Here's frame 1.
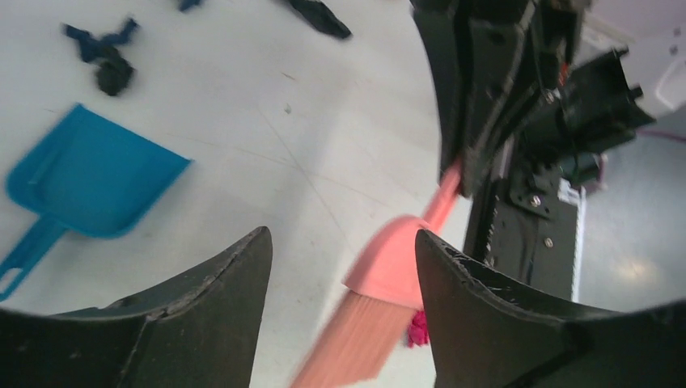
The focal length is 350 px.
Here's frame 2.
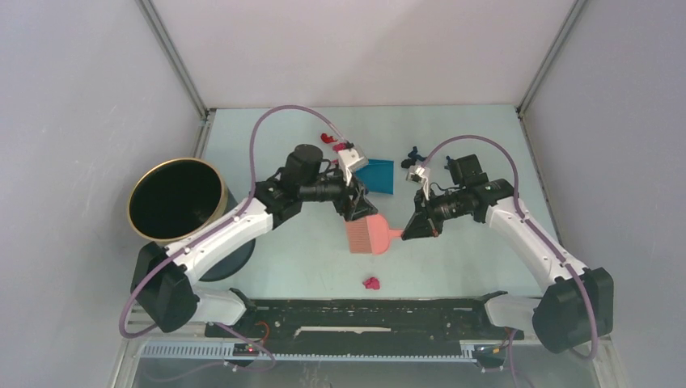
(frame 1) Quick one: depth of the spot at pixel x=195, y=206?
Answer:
About 35.3 centimeters.
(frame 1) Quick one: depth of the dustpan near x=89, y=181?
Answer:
About 33.5 centimeters.
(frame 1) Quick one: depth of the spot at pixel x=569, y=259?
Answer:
About 43.1 centimeters.
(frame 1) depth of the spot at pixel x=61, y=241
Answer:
About 31.6 centimeters.
